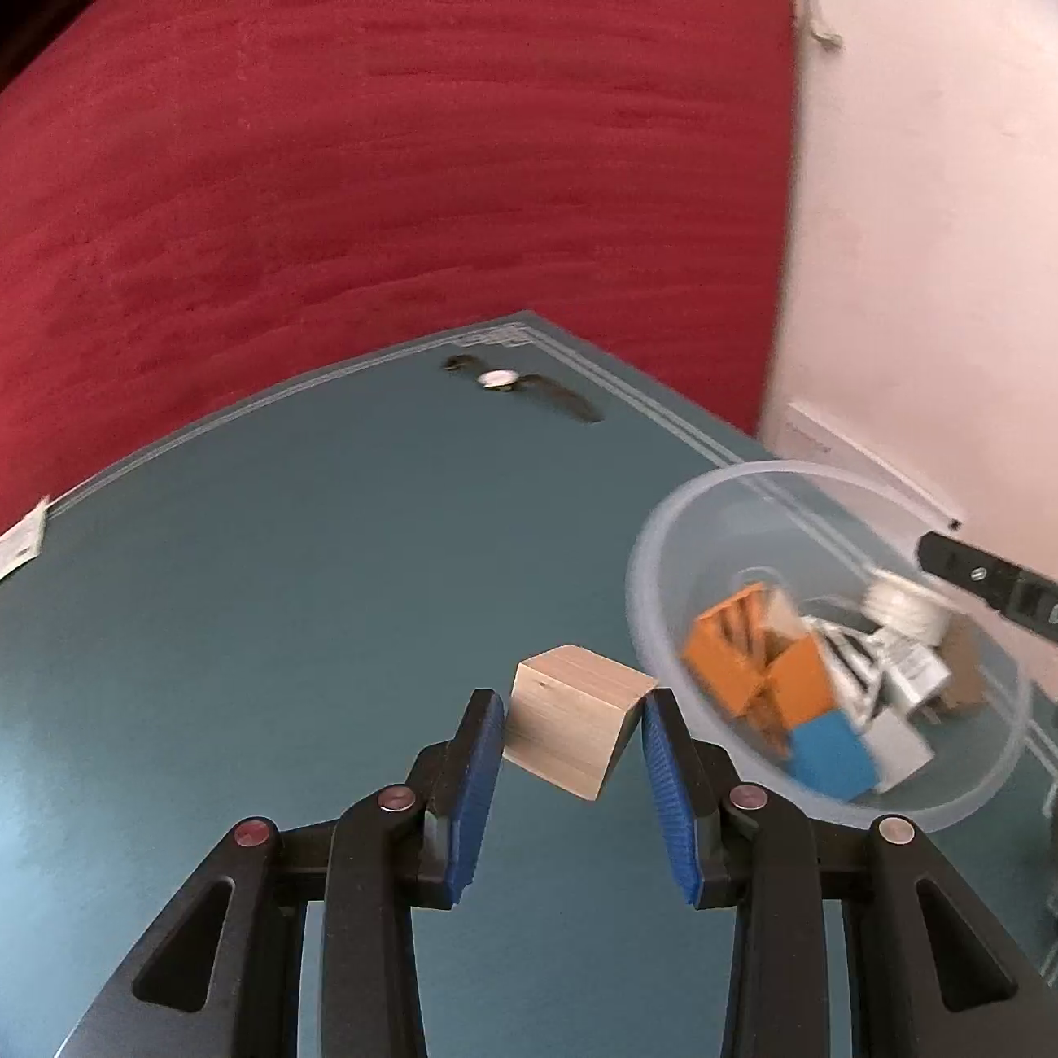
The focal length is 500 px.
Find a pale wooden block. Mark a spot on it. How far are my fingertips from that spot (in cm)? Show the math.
Where the fingertips would meet: at (576, 702), depth ≈ 13.1 cm
Pale wooden block: at (572, 714), depth ≈ 11.3 cm
Forward = object depth - fingertip depth = 11.3 - 13.1 = -1.8 cm
Right of the fingertips ≈ -0.1 cm
Down from the fingertips ≈ -0.2 cm
Total distance = sqrt(forward^2 + right^2 + down^2) = sqrt((-1.8)^2 + (-0.1)^2 + (-0.2)^2) = 1.8 cm
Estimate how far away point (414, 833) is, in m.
0.072
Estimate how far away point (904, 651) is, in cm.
20.1
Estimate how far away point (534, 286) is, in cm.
53.6
